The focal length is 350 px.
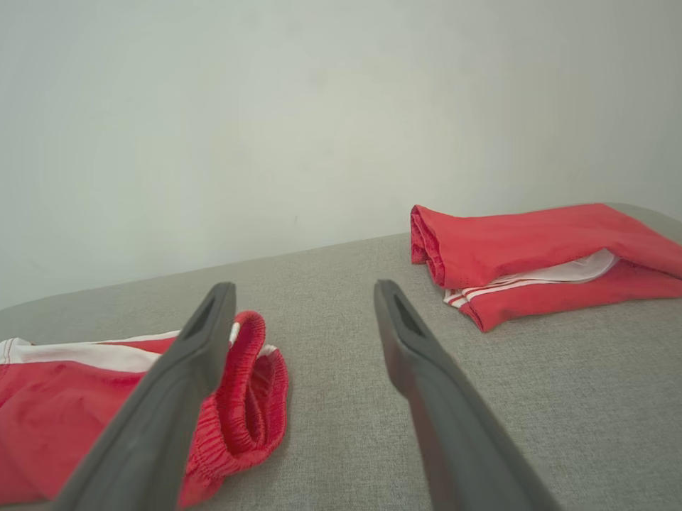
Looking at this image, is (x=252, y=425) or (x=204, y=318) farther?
(x=252, y=425)

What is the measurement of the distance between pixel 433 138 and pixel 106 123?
1.852ft

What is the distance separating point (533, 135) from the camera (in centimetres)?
58.8

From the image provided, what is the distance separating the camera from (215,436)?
0.166m

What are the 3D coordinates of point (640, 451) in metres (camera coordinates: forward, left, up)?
(0.176, -0.157, -0.102)

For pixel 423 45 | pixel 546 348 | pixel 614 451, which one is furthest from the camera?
pixel 423 45

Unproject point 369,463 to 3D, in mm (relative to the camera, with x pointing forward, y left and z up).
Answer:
(194, -17, -121)

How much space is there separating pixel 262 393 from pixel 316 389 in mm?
40

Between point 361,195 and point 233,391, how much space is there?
1.599ft

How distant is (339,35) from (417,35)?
0.115 meters

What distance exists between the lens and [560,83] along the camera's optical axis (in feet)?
1.831

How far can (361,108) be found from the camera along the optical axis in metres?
0.579

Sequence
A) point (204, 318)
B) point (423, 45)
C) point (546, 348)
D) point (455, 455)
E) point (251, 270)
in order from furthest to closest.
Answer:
point (423, 45) > point (251, 270) > point (546, 348) > point (204, 318) > point (455, 455)

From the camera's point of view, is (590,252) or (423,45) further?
(423,45)

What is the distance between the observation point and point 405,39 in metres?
0.540

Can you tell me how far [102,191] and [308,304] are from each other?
54.2 centimetres

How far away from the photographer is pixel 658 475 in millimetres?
164

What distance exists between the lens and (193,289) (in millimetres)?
431

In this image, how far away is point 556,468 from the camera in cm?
17.6

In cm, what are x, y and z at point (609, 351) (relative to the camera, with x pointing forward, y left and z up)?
(23.5, -18.0, -6.5)

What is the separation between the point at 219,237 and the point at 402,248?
39.2 cm

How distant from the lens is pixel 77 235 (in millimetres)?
673
